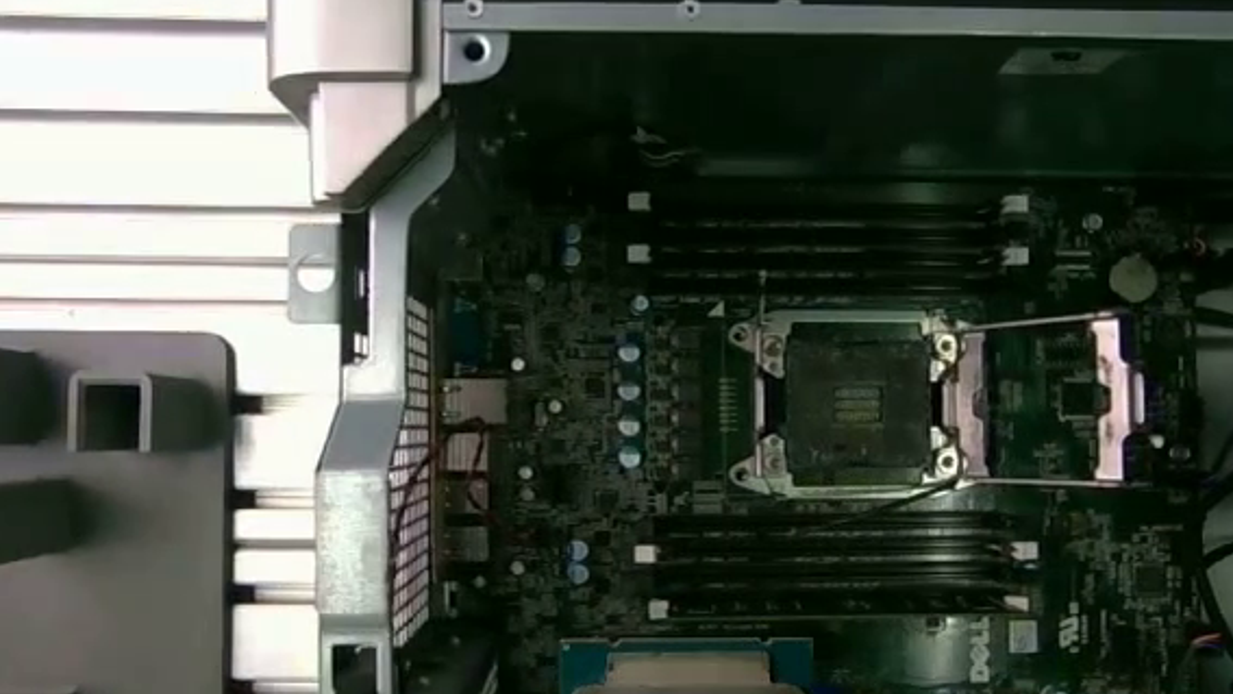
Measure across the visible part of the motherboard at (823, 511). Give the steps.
Real span ≈ 30.2 cm
Edges: (449, 503), (1192, 520)
Apparent span = √((1192 − 449)² + (520 − 503)²) = 743 px
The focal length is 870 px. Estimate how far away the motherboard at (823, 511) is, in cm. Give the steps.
Depth = focal length × real span / apparent span = 870 × 30.2 / 743 = 35.4 cm
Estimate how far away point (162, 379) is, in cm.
32.5
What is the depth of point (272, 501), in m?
0.361
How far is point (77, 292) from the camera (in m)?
0.360
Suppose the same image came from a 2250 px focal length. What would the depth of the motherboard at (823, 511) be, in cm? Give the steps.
Depth = focal length × real span / apparent span = 2250 × 30.2 / 743 = 91.5 cm
